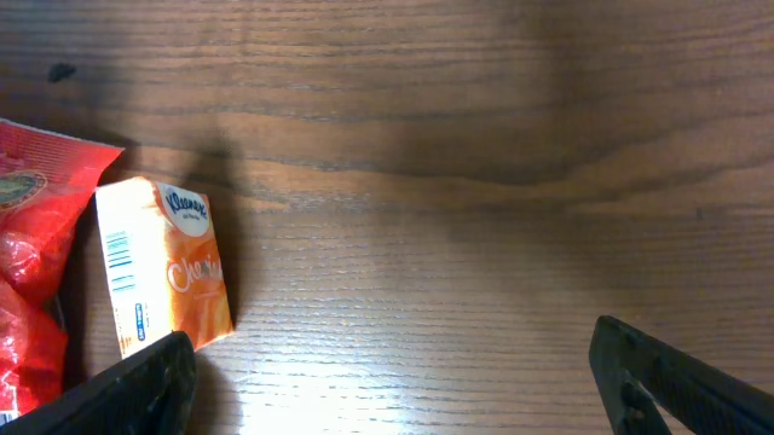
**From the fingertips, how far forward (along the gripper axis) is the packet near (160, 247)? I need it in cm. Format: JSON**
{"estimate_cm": 6}

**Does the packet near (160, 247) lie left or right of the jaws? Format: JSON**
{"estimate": "left"}

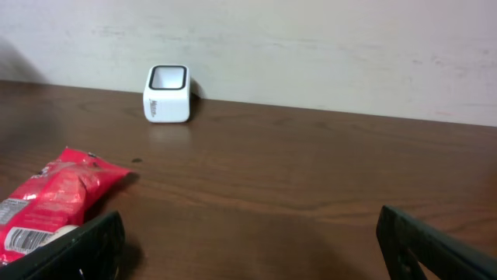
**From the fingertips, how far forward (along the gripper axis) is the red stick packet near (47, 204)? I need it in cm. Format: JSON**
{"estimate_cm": 14}

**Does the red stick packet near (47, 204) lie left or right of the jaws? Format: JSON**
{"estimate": "left"}

